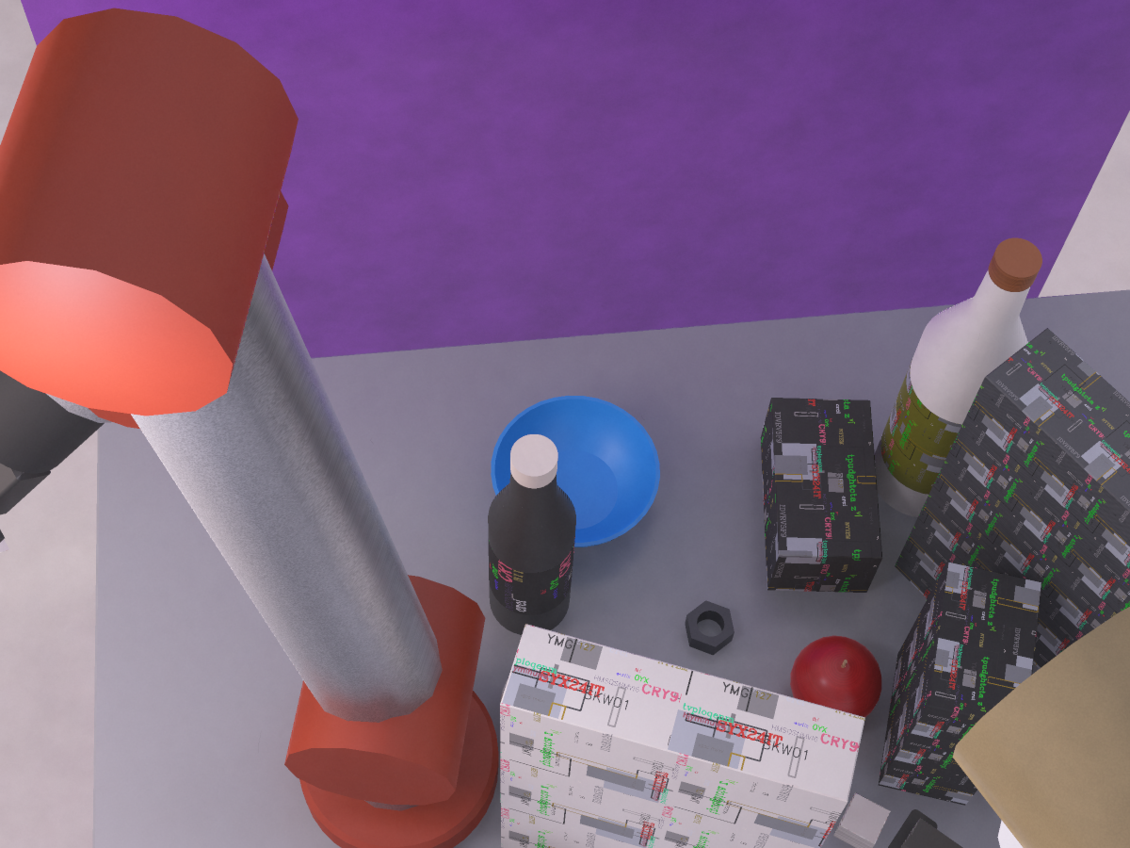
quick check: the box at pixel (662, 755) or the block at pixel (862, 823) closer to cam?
The box
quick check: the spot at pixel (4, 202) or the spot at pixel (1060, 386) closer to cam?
The spot at pixel (4, 202)
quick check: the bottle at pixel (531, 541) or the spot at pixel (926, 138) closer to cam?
The bottle at pixel (531, 541)
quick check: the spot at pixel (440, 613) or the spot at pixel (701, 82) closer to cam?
The spot at pixel (440, 613)
